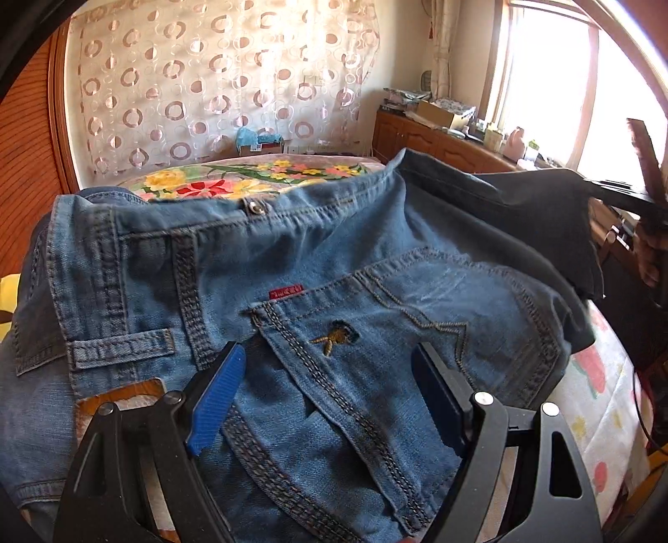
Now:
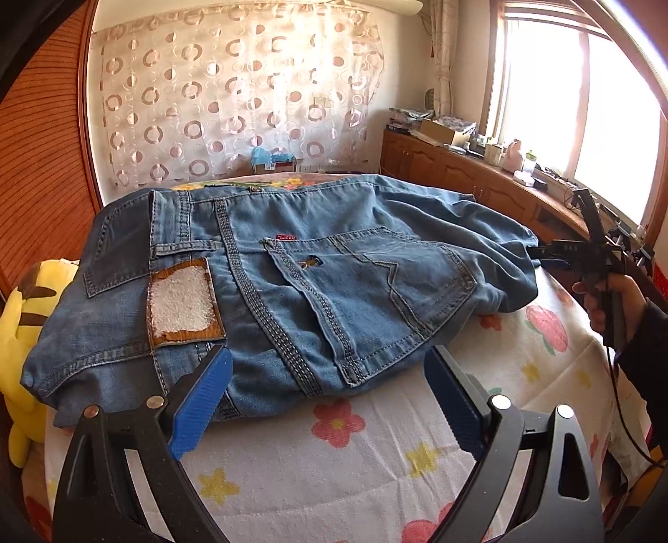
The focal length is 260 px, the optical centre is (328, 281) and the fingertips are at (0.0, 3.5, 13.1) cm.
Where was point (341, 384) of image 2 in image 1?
[401, 537]
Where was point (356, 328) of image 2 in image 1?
[421, 459]
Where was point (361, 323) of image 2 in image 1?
[426, 446]
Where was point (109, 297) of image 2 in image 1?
[37, 384]
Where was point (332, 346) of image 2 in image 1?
[390, 500]
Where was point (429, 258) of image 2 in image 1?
[500, 305]
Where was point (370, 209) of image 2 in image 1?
[404, 217]
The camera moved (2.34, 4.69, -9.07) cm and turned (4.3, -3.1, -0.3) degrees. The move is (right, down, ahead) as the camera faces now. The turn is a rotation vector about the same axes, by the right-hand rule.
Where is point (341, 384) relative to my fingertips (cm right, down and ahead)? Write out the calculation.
Same point in image 1: (401, 537)
Lens distortion: too large to triangulate
Depth by eye ≈ 14.2 cm
Right of the camera ≈ 0.8 cm
Down from the camera ≈ 6.0 cm
Offset = (right, down, depth) - fingertips = (0.8, 6.0, 14.2) - (0.0, 3.5, 13.1) = (0.8, 2.5, 1.1) cm
Is that point where the fingertips would close? no
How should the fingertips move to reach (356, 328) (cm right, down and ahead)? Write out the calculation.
Same point in image 1: (421, 459)
Lens distortion: too large to triangulate
Depth by eye ≈ 16.6 cm
Right of the camera = (x - centre x) × depth / focal length = (356 - 328) × 16.6 / 260 = 1.8 cm
Down from the camera = (y - centre y) × depth / focal length = (328 - 281) × 16.6 / 260 = 3.0 cm
Offset = (right, down, depth) - fingertips = (1.8, 3.0, 16.6) - (0.0, 3.5, 13.1) = (1.8, -0.5, 3.5) cm
Is that point where the fingertips would close? no
